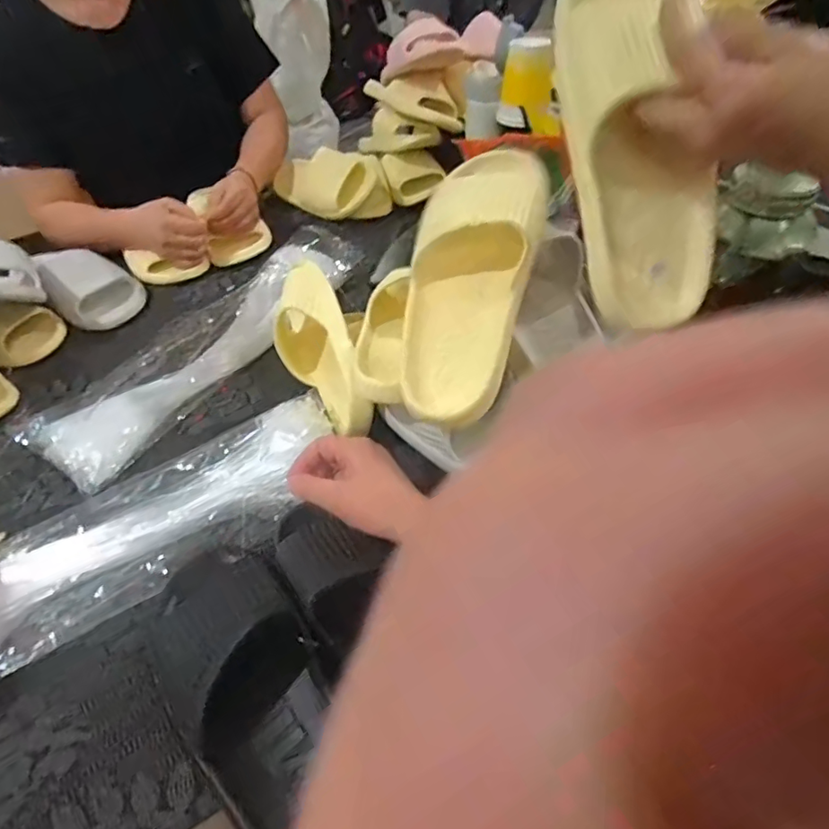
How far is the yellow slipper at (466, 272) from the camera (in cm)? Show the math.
Opposite edges: (505, 149), (427, 422)
Actual span parallel to the image plane ~ 23.9 cm
Span in the image = sqrt((505 - 427)**2 + (422 - 149)**2) = 284 px
Focal length ~ 530 px
Distance = focal length * actual span / span in the image = 530 * 23.9 / 284 = 44.6 cm
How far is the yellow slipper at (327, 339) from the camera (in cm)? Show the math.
Opposite edges: (295, 266), (352, 435)
Actual span parallel to the image plane ~ 19.6 cm
Span in the image = sqrt((352 - 295)**2 + (435 - 266)**2) = 178 px
Distance = focal length * actual span / span in the image = 530 * 19.6 / 178 = 58.4 cm
